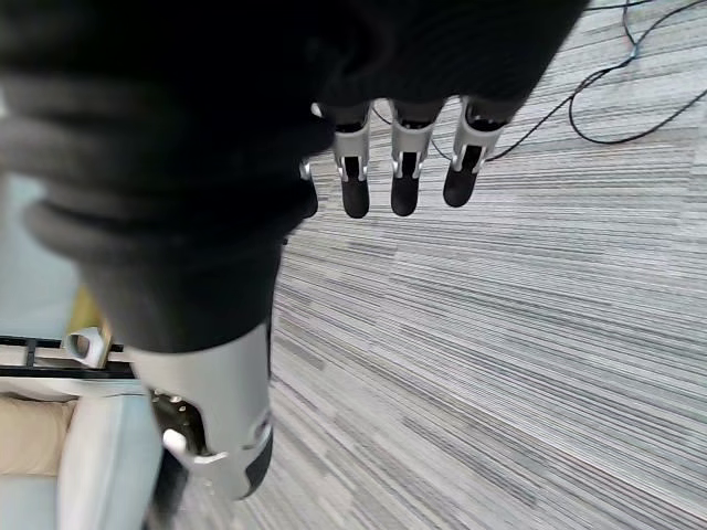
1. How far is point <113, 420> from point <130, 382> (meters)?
0.135 m
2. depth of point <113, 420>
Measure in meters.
1.249 m
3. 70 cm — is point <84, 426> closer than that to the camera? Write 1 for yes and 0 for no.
0
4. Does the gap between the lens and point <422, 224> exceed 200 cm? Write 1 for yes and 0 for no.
0
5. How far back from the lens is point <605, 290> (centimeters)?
57.2 cm
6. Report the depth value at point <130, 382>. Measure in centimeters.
128.5 cm
